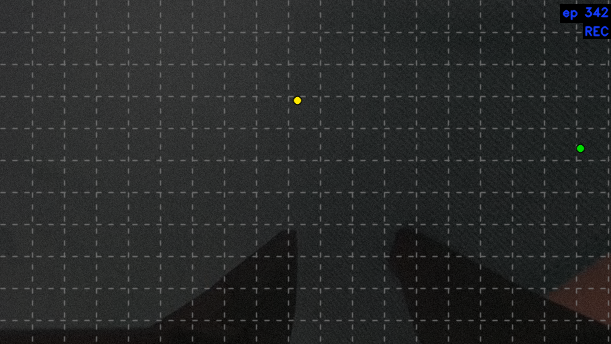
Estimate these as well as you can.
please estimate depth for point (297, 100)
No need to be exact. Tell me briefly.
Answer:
Approximately 12 cm.
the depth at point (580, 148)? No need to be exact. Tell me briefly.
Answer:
Approximately 9 cm.
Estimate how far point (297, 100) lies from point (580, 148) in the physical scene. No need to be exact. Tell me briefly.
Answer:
Around 7 cm, point to point.
